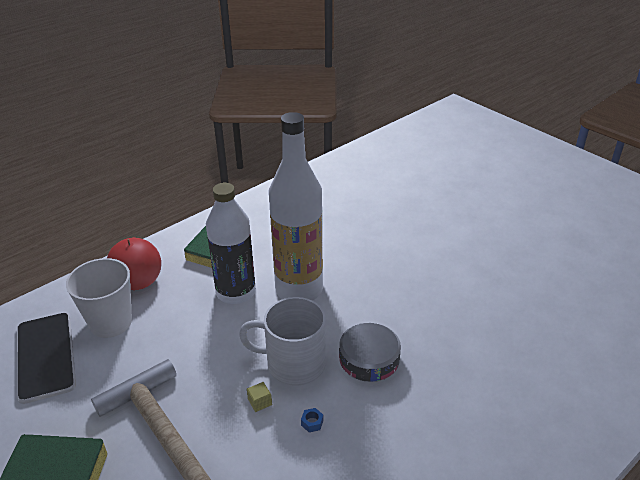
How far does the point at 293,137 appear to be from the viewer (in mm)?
868

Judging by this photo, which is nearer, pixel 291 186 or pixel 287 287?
pixel 291 186

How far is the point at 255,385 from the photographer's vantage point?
0.87m

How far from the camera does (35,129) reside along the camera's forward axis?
311.9cm

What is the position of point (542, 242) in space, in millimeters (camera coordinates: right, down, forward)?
(382, 4, 1137)

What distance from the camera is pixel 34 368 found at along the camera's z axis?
3.010ft

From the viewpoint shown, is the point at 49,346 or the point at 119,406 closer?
the point at 119,406

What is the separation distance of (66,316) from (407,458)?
0.54 m

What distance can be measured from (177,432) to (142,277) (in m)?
0.28

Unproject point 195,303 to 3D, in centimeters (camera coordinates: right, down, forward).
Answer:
(-19.3, 9.9, 102.7)

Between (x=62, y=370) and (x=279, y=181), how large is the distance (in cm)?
39.7

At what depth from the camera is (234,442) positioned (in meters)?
0.83

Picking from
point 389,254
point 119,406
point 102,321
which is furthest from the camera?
point 389,254

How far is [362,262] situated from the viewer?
1100 millimetres

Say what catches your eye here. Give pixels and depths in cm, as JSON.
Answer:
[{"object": "cube", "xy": [259, 396], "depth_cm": 85.6}, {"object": "mug", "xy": [287, 353], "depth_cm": 86.1}]

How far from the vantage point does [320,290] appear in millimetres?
1037

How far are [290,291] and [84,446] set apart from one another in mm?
364

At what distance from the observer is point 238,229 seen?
945mm
